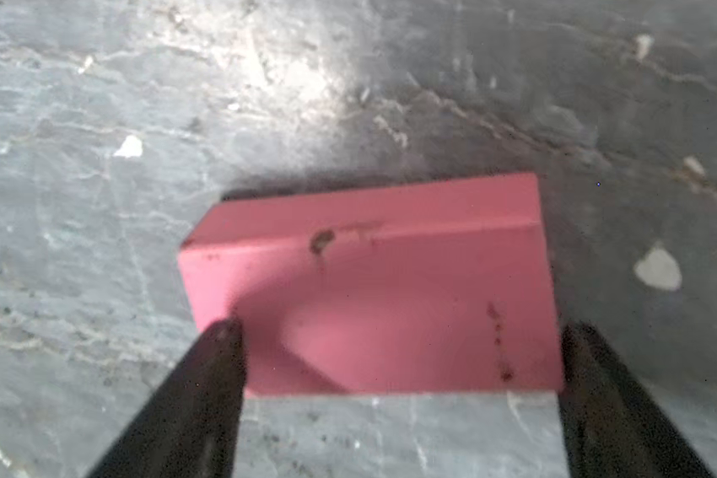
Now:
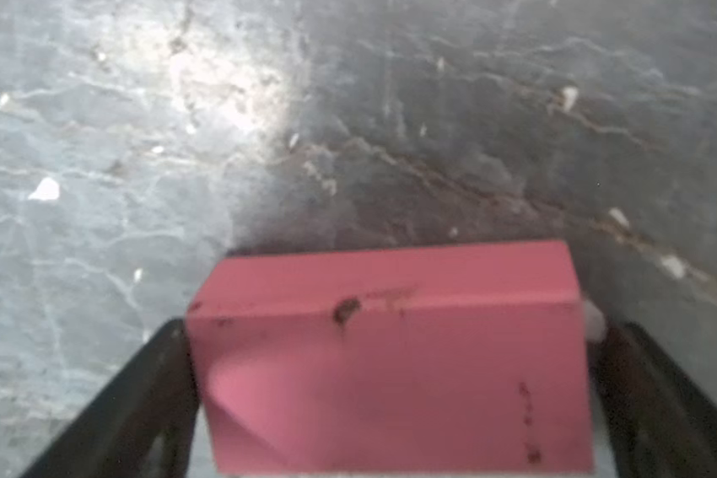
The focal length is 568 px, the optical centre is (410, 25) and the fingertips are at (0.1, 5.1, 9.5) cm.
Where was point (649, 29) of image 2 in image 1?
out of view
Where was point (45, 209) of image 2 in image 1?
[129, 165]
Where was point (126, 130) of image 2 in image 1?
[203, 88]
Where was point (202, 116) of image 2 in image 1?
[275, 74]
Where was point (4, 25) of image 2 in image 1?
out of view
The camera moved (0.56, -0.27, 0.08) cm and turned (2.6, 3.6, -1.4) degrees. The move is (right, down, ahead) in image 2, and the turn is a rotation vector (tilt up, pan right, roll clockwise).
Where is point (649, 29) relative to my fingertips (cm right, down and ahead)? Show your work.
Same point in image 1: out of view, so can't triangulate
Depth ≈ 8.7 cm
Right of the camera = (x - centre x) * depth / focal length = (649 - 410) * 8.7 / 568 = 3.7 cm
Down from the camera = (y - centre y) * depth / focal length = (29 - 25) * 8.7 / 568 = 0.1 cm
Offset = (right, down, depth) - fingertips = (3.7, 0.1, 8.7) - (0.1, 5.1, 9.5) = (3.6, -5.0, -0.8) cm
Would closing now pinch that exact spot? no
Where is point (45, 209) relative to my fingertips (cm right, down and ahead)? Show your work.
Same point in image 1: (129, 165)
Lens distortion: small
Without the rotation = (129, 165) rotated by (-2.6, -3.6, 1.4) degrees = (75, 190)
Disparity in x = 75 - 45 = 30 px
Pixels from centre = 75 - 410 = -335 px
Depth = (focal length * move right - pixels from centre * move ahead) / disparity = (568 * 0.56 - (-335) * 0.08) / 30 = (318.08 - (-26.8)) / 30 = 344.88 / 30 = 11.5 cm
Right of the camera ≈ -7.4 cm
Down from the camera ≈ 3.5 cm
Offset = (right, down, depth) - fingertips = (-7.4, 3.5, 11.5) - (0.1, 5.1, 9.5) = (-7.5, -1.6, 2.0) cm
Would closing now pinch that exact spot? no
